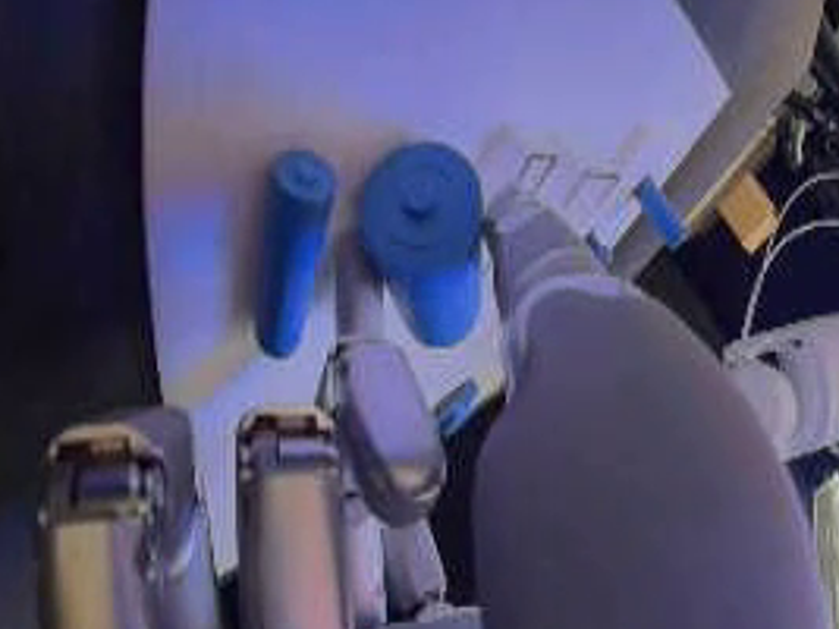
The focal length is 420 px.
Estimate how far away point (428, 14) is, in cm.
8.6
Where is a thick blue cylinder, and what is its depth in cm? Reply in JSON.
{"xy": [422, 234], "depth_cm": 11.9}
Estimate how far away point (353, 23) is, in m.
0.076
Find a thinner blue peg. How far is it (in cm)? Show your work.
Position in the image: (290, 246)
Opposite edges: (270, 353), (308, 152)
Span in the image = √((308 − 270)² + (353 − 152)²) = 205 px
Real span ≈ 4.7 cm
Depth = focal length × real span / span in the image = 420 × 4.7 / 205 = 9.6 cm
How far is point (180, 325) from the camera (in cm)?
10.1
